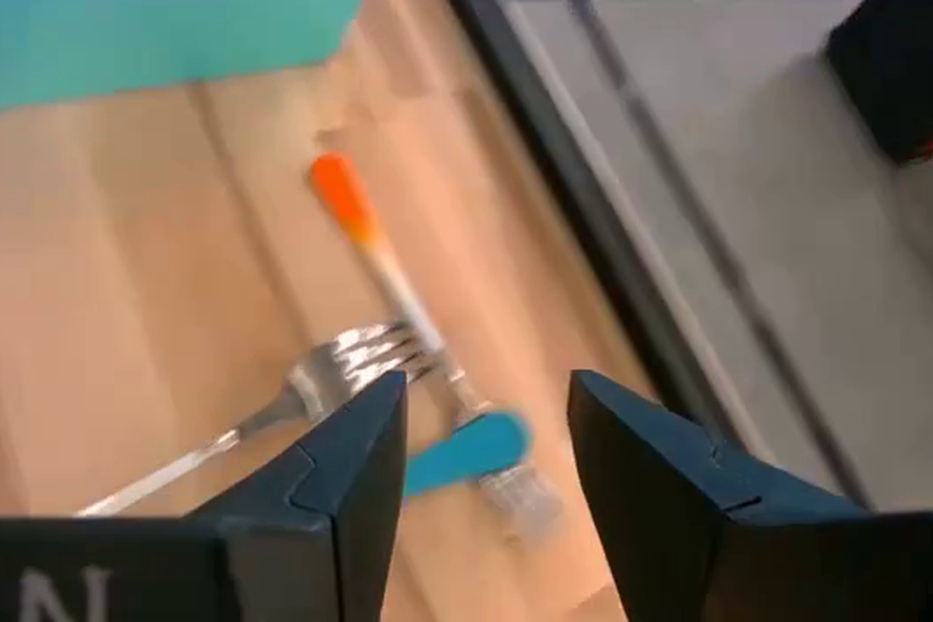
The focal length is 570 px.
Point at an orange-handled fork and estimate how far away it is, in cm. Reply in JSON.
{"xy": [349, 198], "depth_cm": 24.0}
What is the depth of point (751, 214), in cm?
161.7
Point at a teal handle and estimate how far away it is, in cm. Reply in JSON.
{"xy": [460, 456], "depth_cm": 21.2}
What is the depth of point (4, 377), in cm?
17.9
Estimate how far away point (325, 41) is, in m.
0.248
